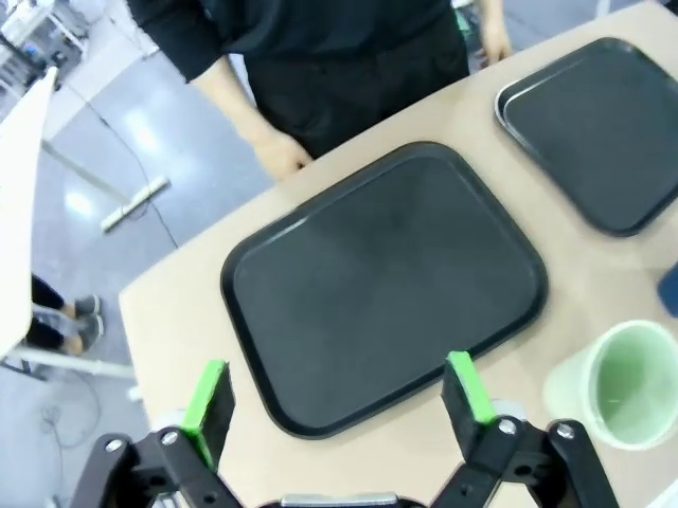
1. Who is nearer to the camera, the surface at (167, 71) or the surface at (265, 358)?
The surface at (265, 358)
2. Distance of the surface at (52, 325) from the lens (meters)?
1.48 m
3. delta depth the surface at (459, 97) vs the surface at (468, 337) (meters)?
0.11 m
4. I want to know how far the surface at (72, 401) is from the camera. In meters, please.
1.51 m
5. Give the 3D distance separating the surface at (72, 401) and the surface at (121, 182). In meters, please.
1.25 m
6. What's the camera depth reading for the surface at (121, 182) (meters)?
1.95 m
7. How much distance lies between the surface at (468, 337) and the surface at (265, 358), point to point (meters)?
0.23 m
